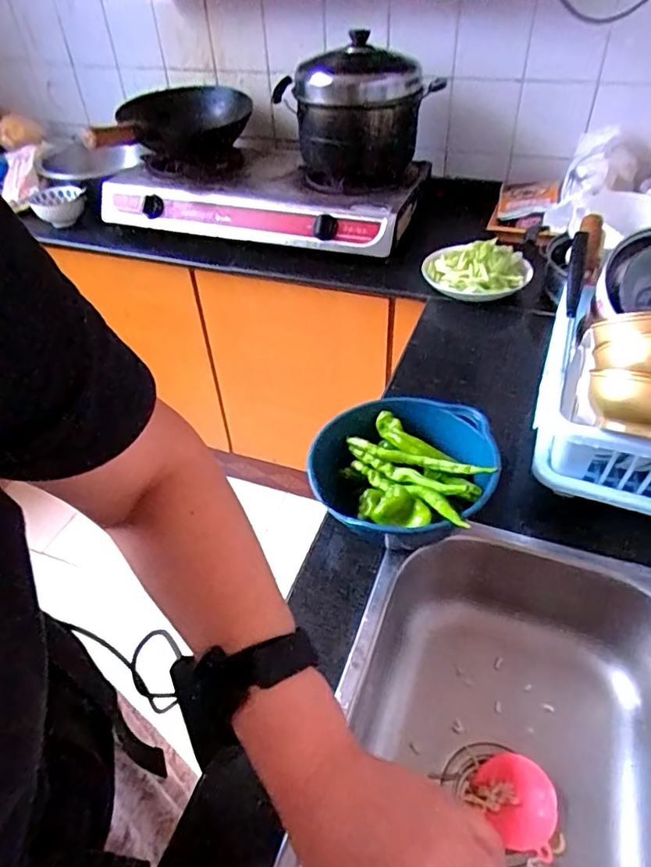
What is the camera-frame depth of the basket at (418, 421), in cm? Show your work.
Edge pixels: (306, 471), (500, 471)
Physical span across the line of sight ≈ 22.9 cm
Apparent span = 500 - 306 = 194 px
Focal length ≈ 550 px
Depth = focal length * physical span / apparent span = 550 * 22.9 / 194 = 64.9 cm
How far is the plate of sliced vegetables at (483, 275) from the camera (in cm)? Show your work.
Edge pixels: (426, 282), (528, 261)
Physical span across the line of sight ≈ 19.8 cm
Apparent span = sqrt((528 - 426)^2 + (282 - 261)^2) = 104 px
Depth = focal length * physical span / apparent span = 550 * 19.8 / 104 = 104.7 cm
